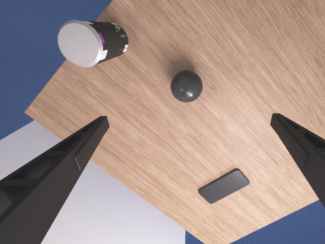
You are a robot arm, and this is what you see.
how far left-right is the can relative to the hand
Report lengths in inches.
5.4 inches to the left
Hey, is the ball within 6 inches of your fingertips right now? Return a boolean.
False
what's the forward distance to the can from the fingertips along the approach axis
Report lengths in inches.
6.5 inches
